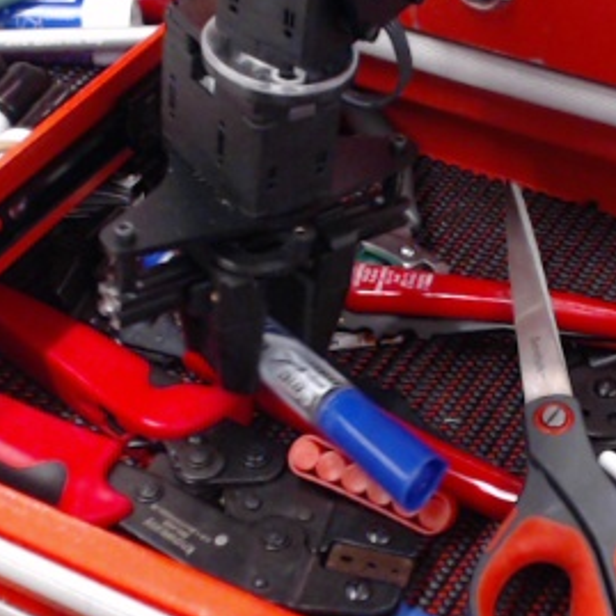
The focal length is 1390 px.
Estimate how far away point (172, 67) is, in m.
0.376
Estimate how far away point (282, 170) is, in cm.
37.0
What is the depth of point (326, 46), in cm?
34.8
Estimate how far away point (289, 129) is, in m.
0.362
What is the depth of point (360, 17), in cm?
33.9
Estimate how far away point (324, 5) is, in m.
0.337
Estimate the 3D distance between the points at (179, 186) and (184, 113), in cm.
2.0
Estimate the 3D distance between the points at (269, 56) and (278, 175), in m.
0.035
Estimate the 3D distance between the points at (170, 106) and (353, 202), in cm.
6.3
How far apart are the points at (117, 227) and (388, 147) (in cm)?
8.7
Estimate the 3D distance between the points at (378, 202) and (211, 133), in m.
0.065
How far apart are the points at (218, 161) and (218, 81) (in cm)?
3.1
